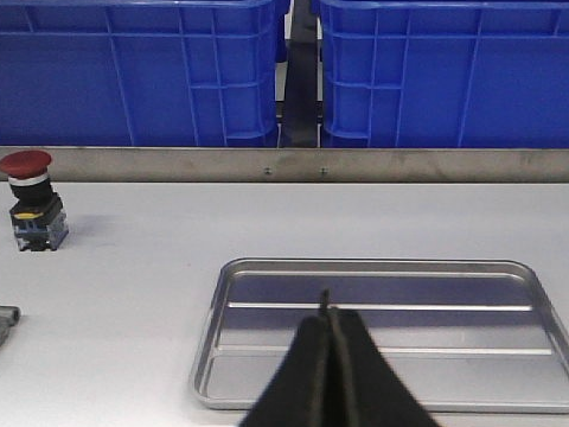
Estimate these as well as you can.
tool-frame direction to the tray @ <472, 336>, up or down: down
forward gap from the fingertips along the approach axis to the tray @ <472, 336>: 9.0 inches
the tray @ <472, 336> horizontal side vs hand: right
